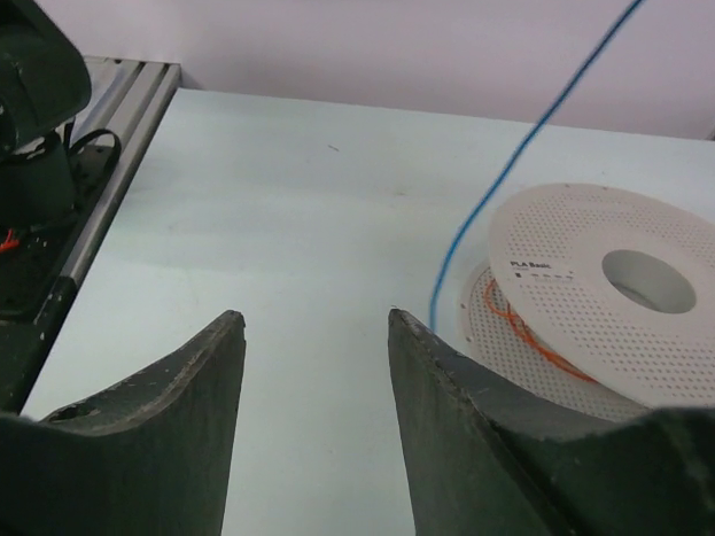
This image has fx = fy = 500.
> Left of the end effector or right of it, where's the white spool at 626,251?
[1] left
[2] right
[2] right
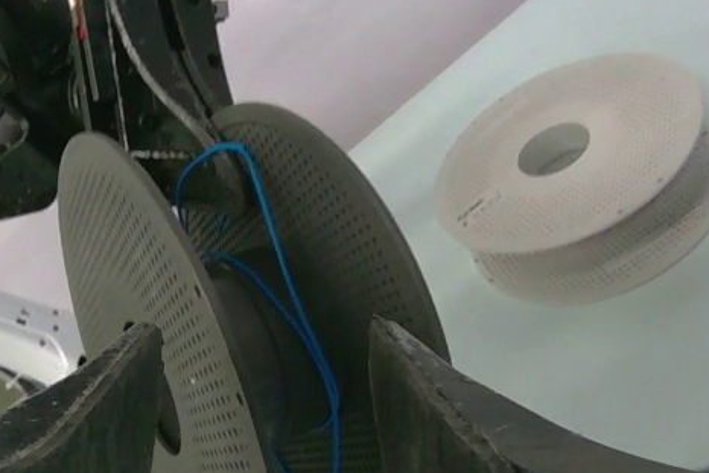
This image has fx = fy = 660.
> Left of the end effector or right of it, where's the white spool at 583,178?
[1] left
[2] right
[2] right
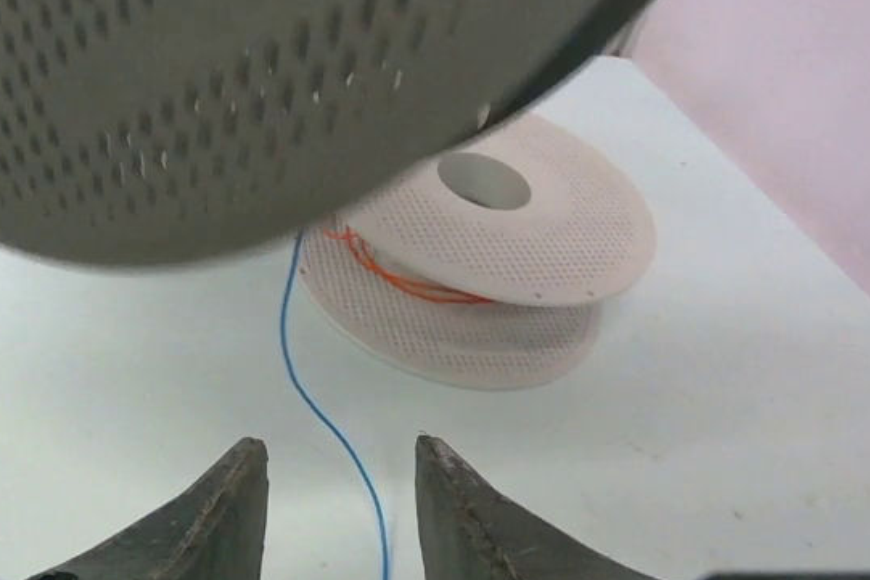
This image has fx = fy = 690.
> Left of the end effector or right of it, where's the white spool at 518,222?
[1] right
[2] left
[1] right
